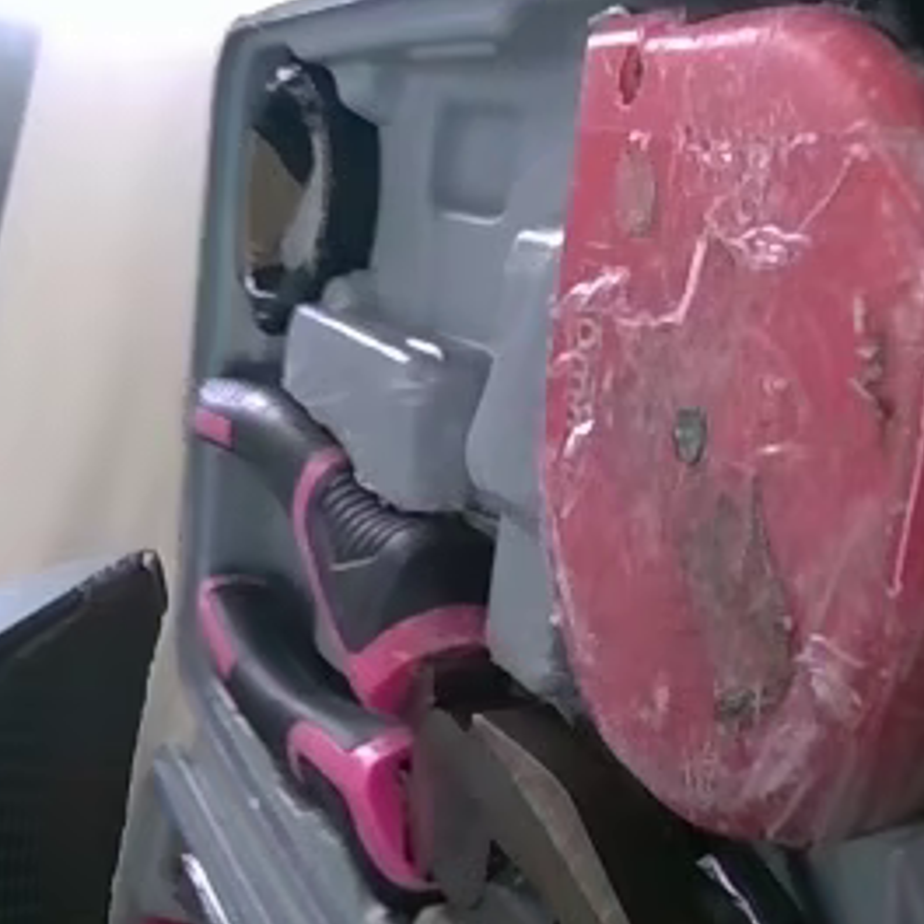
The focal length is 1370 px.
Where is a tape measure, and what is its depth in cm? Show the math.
Location: (789, 411)
Edge pixels: (754, 836), (862, 17)
Apparent span = √((862 - 754)² + (836 - 17)²) = 826 px
True span ≈ 5.4 cm
Distance from the camera = focal length × true span / apparent span = 1370 × 5.4 / 826 = 9.0 cm
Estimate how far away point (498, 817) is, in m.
0.139
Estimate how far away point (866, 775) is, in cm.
8.3
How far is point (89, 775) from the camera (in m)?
0.086
